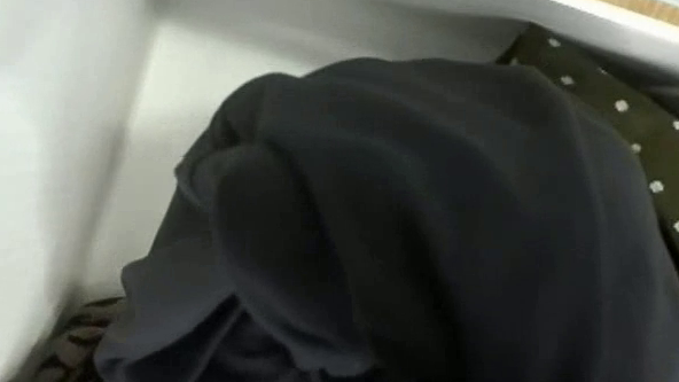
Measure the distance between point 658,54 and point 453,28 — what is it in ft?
0.260

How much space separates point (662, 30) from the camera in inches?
10.29

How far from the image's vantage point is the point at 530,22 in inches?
11.70

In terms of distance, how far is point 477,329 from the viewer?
0.127 m

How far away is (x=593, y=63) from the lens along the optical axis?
0.973 ft

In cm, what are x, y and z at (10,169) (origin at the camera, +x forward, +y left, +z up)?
(23.7, 9.4, 0.6)

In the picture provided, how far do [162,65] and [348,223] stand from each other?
22.5cm

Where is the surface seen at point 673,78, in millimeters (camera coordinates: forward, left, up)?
(310, -119, 39)

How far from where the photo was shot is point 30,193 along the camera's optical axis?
265mm

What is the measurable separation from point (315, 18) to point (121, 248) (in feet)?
0.406

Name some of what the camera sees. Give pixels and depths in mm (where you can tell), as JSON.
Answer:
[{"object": "cloth", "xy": [439, 189]}, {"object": "container", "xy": [49, 98], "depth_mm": 254}]

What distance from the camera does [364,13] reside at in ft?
1.122

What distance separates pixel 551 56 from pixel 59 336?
0.218m

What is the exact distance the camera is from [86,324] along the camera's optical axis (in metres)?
0.339

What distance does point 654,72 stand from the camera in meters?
0.312
